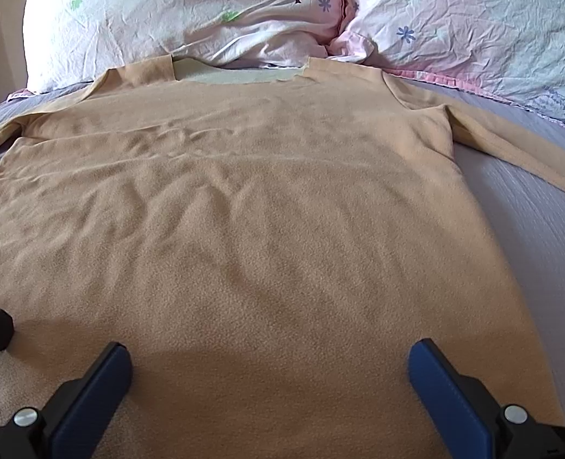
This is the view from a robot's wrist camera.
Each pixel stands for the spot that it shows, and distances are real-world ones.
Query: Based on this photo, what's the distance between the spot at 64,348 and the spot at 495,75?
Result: 52.2 centimeters
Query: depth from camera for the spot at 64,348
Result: 10.3 centimeters
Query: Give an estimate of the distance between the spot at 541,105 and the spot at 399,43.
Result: 23.5 centimeters
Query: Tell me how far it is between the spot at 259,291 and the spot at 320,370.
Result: 3.8 centimeters
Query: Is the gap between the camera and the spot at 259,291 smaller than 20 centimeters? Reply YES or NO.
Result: YES
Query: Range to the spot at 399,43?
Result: 37.0 centimeters
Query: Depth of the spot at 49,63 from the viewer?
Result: 38.9 centimeters
